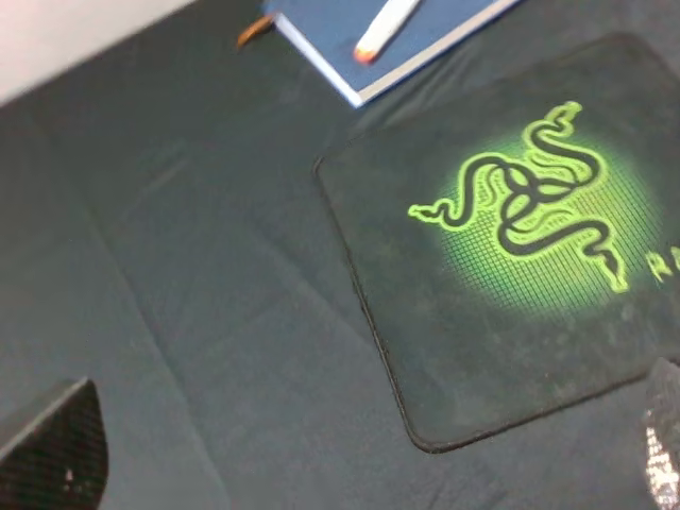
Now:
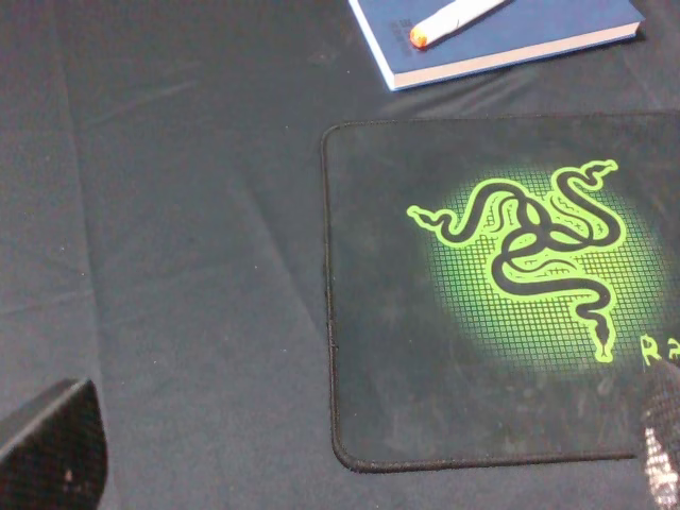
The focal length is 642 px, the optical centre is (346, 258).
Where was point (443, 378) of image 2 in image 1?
[486, 349]
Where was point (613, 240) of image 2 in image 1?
[596, 176]
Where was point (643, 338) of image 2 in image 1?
[649, 257]
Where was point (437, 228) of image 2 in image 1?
[439, 219]
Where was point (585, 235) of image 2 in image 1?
[571, 180]
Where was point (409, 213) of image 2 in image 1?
[411, 212]
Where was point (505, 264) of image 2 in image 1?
[508, 230]
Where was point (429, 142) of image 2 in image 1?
[408, 142]
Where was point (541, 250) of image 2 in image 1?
[536, 207]
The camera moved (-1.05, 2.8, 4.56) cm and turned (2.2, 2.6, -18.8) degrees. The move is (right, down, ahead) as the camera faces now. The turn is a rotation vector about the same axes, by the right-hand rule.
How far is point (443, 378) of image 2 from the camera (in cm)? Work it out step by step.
In image 1: (486, 349)
Lens distortion: small
With the camera's turn undone = (486, 349) rotated by (-2.2, -2.6, 18.8) degrees = (417, 409)
Shift in y = 409 - 378 = 31 px
Pixels from centre = 409 - 258 = 151 px
Depth = (focal length × move down - pixels from centre × move ahead) / shift = (642 × 2.8 - 151 × 4.56) / 31 = (1797.6 - 688.56) / 31 = 1109.04 / 31 = 35.8 cm
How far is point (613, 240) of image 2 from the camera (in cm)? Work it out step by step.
In image 1: (596, 176)
Lens distortion: small
With the camera's turn undone = (596, 176) rotated by (-2.2, -2.6, 18.8) degrees = (572, 280)
Shift in x = 572 - 613 = -41 px
Pixels from centre = 572 - 346 = 226 px
Depth = (focal length × move right - pixels from centre × move ahead) / shift = (642 × (-1.05) - 226 × 4.56) / (-41) = (-674.1 - 1030.56) / (-41) = -1704.66 / (-41) = 41.6 cm
